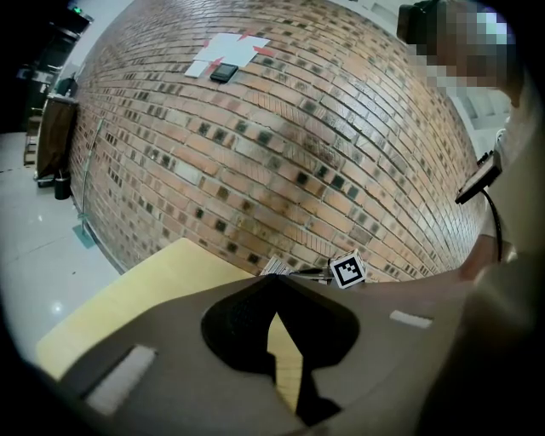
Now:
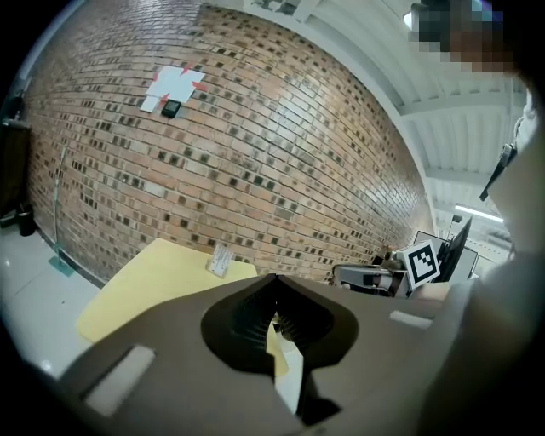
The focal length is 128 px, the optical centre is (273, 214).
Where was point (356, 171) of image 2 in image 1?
[441, 191]
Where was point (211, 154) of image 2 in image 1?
[275, 133]
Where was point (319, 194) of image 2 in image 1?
[405, 215]
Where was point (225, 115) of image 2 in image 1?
[298, 85]
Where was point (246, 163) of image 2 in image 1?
[324, 153]
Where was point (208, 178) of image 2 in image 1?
[265, 167]
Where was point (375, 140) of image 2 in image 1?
[457, 154]
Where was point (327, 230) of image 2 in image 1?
[400, 263]
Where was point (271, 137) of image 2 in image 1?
[359, 124]
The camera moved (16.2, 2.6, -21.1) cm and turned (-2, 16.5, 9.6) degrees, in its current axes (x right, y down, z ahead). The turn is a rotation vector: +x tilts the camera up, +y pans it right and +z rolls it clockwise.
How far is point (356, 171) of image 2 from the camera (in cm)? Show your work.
Same point in image 1: (441, 191)
Lens distortion: too large to triangulate
Estimated depth ≈ 87.4 cm
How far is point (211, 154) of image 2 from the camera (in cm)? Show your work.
Same point in image 1: (275, 133)
Lens distortion: too large to triangulate
Estimated depth ≈ 57.8 cm
